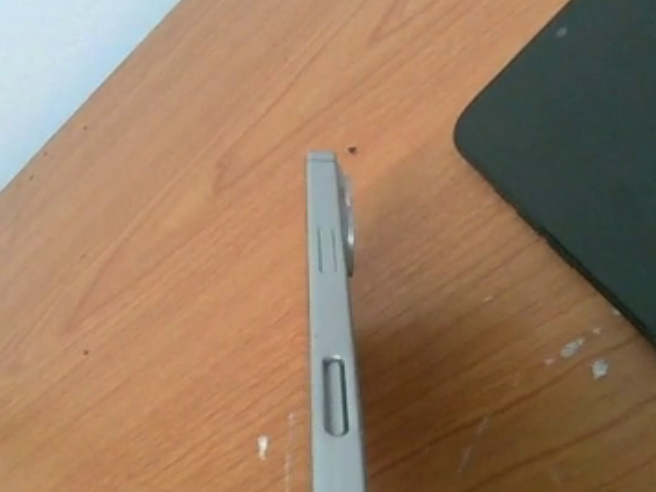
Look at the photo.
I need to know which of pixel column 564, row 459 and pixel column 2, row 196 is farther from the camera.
That would be pixel column 2, row 196.

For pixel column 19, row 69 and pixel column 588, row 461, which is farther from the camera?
Probably pixel column 19, row 69.

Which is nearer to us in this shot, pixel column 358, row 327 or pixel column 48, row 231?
It looks like pixel column 358, row 327 is nearer.

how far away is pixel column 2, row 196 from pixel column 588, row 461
My estimate is 48.5 cm.

